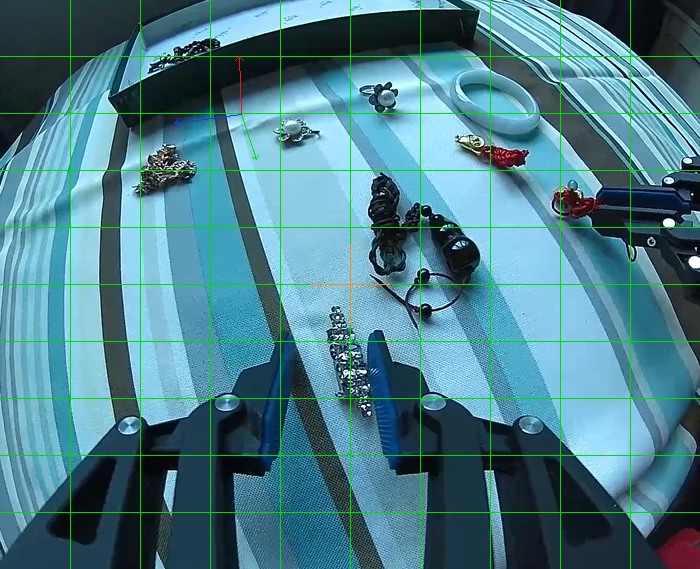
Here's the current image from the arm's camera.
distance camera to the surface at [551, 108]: 19.6 centimeters
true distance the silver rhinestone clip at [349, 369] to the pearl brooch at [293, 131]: 13.9 centimeters
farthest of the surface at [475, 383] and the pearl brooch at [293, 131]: the pearl brooch at [293, 131]
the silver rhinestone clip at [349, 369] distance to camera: 12.4 centimeters
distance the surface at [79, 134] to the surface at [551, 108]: 42.5 centimeters
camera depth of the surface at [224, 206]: 16.2 centimeters
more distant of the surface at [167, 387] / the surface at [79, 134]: the surface at [79, 134]
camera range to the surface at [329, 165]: 17.1 centimeters
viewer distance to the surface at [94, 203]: 16.8 centimeters
